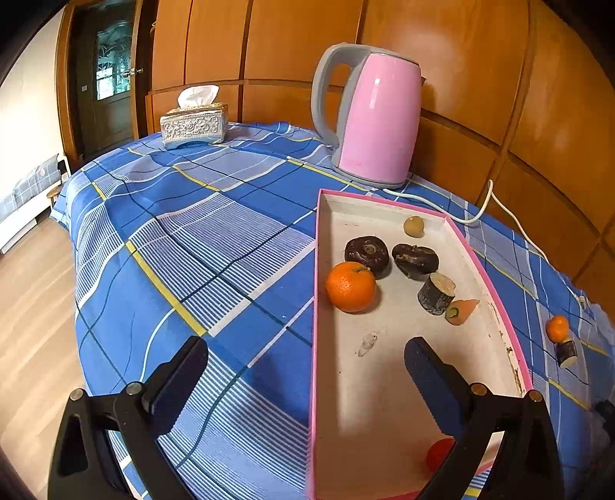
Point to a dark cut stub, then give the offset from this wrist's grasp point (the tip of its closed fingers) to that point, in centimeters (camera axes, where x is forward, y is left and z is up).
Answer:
(436, 294), offset (5.5, -11.6, 1.1)

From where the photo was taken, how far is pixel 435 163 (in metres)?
0.448

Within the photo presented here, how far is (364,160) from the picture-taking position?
0.350m

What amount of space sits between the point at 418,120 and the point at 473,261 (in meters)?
0.259

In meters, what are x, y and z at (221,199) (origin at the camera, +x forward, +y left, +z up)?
(0.304, 0.116, 0.094)

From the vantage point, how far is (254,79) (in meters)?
0.561

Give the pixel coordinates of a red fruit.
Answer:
[438,454]

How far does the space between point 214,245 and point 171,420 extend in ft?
0.620

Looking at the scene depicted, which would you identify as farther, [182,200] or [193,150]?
[193,150]

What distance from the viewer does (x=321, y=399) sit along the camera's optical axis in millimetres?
136

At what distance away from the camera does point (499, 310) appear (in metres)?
0.174

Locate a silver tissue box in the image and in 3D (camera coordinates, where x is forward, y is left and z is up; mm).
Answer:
(193, 123), at (452, 274, 352)

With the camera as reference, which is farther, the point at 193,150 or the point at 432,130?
the point at 193,150

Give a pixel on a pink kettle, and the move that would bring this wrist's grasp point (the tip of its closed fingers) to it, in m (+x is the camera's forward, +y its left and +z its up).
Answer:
[375,123], offset (0.174, -0.108, 0.257)

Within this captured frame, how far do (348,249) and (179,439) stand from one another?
0.211 meters

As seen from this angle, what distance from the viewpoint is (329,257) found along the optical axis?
23.3 centimetres

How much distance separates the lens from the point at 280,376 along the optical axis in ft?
0.476

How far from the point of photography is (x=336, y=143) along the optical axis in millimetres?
361

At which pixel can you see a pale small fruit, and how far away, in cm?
(413,226), 27.4 cm

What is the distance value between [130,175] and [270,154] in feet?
0.940

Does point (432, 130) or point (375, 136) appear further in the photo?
point (432, 130)

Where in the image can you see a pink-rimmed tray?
(319, 309)

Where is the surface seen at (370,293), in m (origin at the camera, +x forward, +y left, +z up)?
(0.172, -0.049, -0.019)
